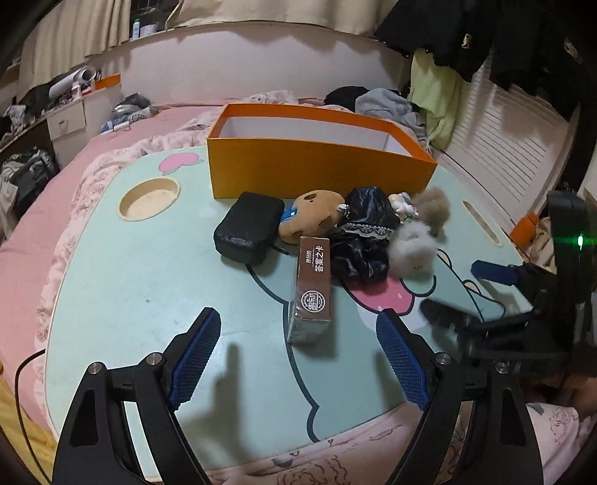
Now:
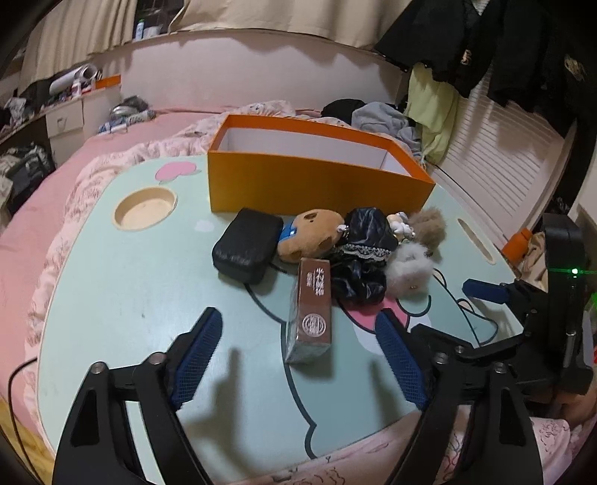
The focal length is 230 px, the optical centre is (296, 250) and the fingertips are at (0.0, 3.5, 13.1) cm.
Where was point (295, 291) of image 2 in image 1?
[296, 270]
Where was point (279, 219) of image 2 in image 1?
[280, 201]
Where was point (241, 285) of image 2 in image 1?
[243, 267]
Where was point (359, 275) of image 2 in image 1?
[360, 253]
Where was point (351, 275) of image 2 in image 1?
[353, 253]
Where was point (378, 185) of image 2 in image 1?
[379, 166]
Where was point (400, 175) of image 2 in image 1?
[401, 156]
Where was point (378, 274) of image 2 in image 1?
[380, 252]
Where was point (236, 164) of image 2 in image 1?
[236, 150]
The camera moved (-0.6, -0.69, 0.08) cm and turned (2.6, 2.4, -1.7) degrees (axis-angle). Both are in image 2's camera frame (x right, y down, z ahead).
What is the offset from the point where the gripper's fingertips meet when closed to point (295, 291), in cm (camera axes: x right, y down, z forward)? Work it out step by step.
Match in image 1: (296, 270)
Lens distortion: small
Without the rotation = (296, 270) rotated by (-2.6, -2.4, 1.7) degrees = (286, 280)
Shift in y = 280 - 291 = -11 px
Pixels from centre = 280 - 250 = 30 px
Depth = (focal length * move down - pixels from centre * move ahead) / shift = (230 * (-0.69) - 30 * 0.08) / (-11) = (-158.7 - 2.4) / (-11) = -161.1 / (-11) = 14.6 cm
Right of the camera = (x - centre x) * depth / focal length = (295 - 296) * 14.6 / 230 = -0.1 cm
Down from the camera = (y - centre y) * depth / focal length = (291 - 250) * 14.6 / 230 = 2.6 cm
From the fingertips = (right, down, depth) - fingertips = (-0.1, 2.6, 14.6) - (0.0, 3.5, 13.1) = (-0.1, -0.9, 1.5) cm
Is that point where the fingertips would close? no
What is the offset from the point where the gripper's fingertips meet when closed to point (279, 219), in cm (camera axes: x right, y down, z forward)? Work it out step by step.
Match in image 1: (280, 201)
Lens distortion: small
Without the rotation = (280, 201) rotated by (-2.6, -2.4, 1.7) degrees = (272, 211)
Shift in y = 211 - 219 = -8 px, too small to triangulate
Depth: about 18.5 cm
Right of the camera = (x - centre x) * depth / focal length = (279 - 296) * 18.5 / 230 = -1.4 cm
Down from the camera = (y - centre y) * depth / focal length = (219 - 250) * 18.5 / 230 = -2.5 cm
From the fingertips = (right, down, depth) - fingertips = (-1.4, -2.5, 18.5) - (0.0, 3.5, 13.1) = (-1.4, -6.0, 5.4) cm
Is that point where the fingertips would close? no
